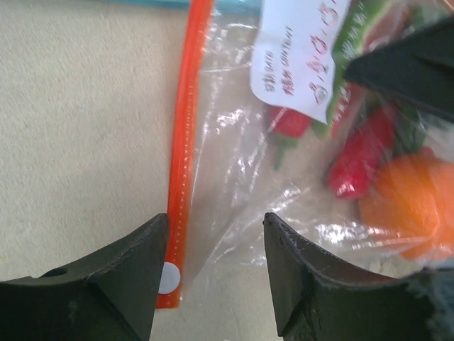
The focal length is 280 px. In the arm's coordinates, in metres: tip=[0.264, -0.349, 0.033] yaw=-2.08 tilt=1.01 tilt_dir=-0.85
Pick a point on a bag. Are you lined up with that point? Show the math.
Bag: at (274, 135)
Going straight down, the gripper lands at: (201, 217)
Offset right in the image ≈ 0.052 m
Offset up in the image ≈ 0.054 m
Image right, in the arm's axes = (cos(yaw), sin(yaw)) = (cos(-2.08), sin(-2.08)) = (-0.487, -0.873)
Image up, in the arm's axes = (-sin(yaw), cos(yaw)) = (0.873, -0.487)
Move = offset right × image right + offset up × image up = 0.052 × (-0.487, -0.873) + 0.054 × (0.873, -0.487) = (0.022, -0.072) m
Target = tip + move = (0.264, -0.349) + (0.022, -0.072) = (0.286, -0.421) m
Distance to move = √(0.022² + (-0.072)²) = 0.075 m
Lined up (within 0.02 m)? 0.075 ≥ 0.02, so no
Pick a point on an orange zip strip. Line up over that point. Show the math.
Orange zip strip: at (180, 182)
Going straight down, the gripper lands at: (201, 217)
Offset right in the image ≈ -0.015 m
Offset up in the image ≈ 0.020 m
Image right, in the arm's axes = (cos(yaw), sin(yaw)) = (cos(-2.08), sin(-2.08)) = (-0.487, -0.873)
Image up, in the arm's axes = (-sin(yaw), cos(yaw)) = (0.873, -0.487)
Move = offset right × image right + offset up × image up = -0.015 × (-0.487, -0.873) + 0.020 × (0.873, -0.487) = (0.025, 0.003) m
Target = tip + move = (0.264, -0.349) + (0.025, 0.003) = (0.289, -0.346) m
Distance to move = √(0.025² + 0.003²) = 0.025 m
Lined up before the move (within 0.02 m)? 0.025 ≥ 0.02, so no
